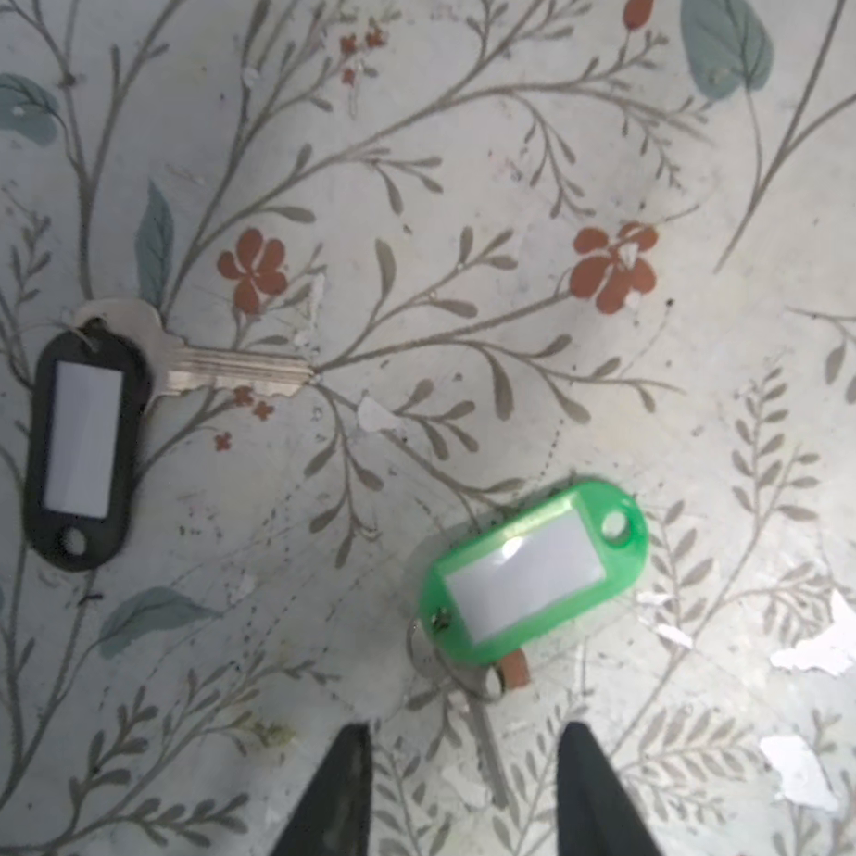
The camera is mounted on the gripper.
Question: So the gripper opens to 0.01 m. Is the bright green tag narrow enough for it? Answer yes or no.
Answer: no

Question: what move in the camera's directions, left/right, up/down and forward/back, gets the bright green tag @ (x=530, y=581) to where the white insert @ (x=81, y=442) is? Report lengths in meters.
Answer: 0.094 m left, 0.026 m up and 0.006 m forward

